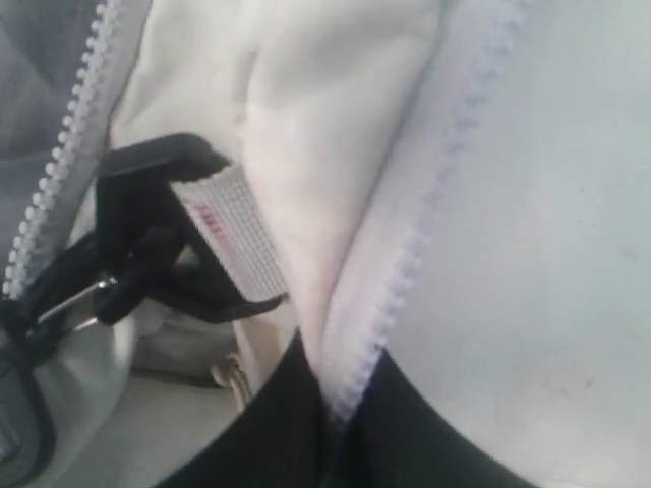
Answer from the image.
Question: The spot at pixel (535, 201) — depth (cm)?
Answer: 18.1

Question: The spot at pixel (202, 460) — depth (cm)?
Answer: 6.6

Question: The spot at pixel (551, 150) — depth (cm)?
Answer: 17.7

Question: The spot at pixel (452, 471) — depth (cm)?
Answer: 6.3

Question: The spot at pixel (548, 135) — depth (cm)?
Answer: 17.6

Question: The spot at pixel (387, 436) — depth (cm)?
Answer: 7.2

